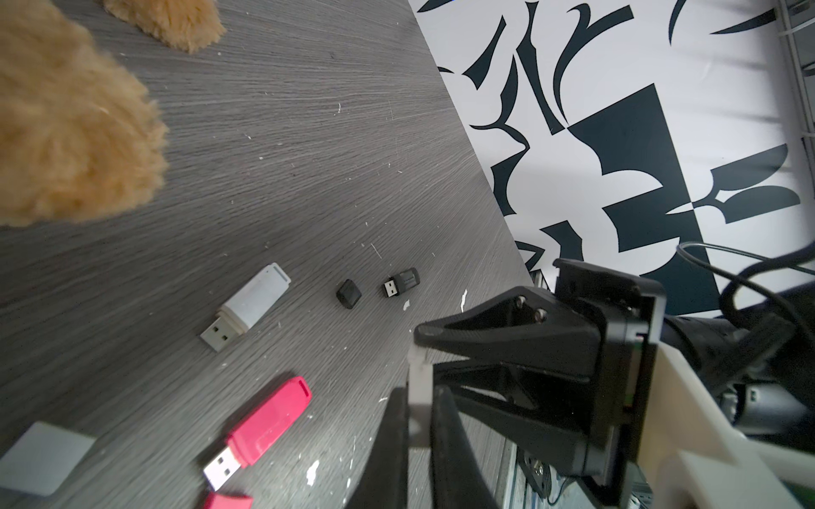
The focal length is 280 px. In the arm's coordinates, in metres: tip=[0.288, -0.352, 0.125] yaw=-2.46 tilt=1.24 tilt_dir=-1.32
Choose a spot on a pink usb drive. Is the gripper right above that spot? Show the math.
Pink usb drive: pixel (261, 428)
Where the gripper would land: (270, 417)
Offset right in the image ≈ -0.003 m
Offset up in the image ≈ -0.005 m
Image right, in the arm's axes = (cos(yaw), sin(yaw)) = (cos(-2.46), sin(-2.46)) = (-0.777, -0.630)
Image up, in the arm's axes = (-sin(yaw), cos(yaw)) = (0.630, -0.777)
Move = offset right × image right + offset up × image up = -0.003 × (-0.777, -0.630) + (-0.005) × (0.630, -0.777) = (-0.001, 0.006) m
New position = tip + move = (0.288, -0.352) + (-0.001, 0.006) = (0.287, -0.346) m
Distance to move = √((-0.001)² + 0.006²) = 0.006 m
Lined up (within 0.02 m)? 0.006 < 0.02, so yes
